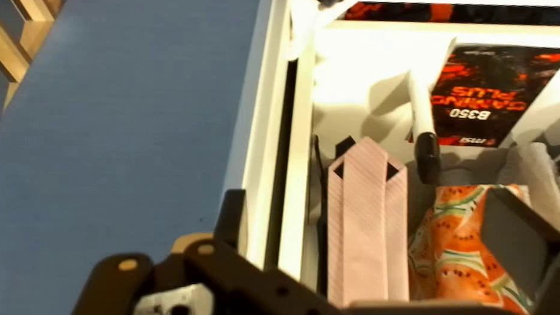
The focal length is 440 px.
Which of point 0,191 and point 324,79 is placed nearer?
point 0,191

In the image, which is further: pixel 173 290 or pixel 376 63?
pixel 376 63

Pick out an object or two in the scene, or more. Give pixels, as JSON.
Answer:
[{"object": "pink tie", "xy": [366, 223]}]

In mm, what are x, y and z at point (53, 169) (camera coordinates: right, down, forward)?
(-108, 6, 209)

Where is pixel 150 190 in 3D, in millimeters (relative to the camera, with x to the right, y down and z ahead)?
(-60, 15, 203)

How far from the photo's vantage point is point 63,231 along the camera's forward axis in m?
0.19

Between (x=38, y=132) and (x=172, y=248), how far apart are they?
98mm

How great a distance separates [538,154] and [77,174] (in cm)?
57.3

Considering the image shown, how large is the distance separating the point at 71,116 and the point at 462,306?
205 millimetres

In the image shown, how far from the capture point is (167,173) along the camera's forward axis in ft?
0.68

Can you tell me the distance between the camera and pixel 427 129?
1.631 feet

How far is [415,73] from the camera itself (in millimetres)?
554

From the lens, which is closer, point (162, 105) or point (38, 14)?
point (162, 105)

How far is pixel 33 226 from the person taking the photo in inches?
7.60

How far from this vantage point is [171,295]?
11.2cm

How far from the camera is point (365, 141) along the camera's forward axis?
1.371 feet

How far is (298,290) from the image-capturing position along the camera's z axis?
0.09 m

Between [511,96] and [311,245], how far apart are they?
1.195ft
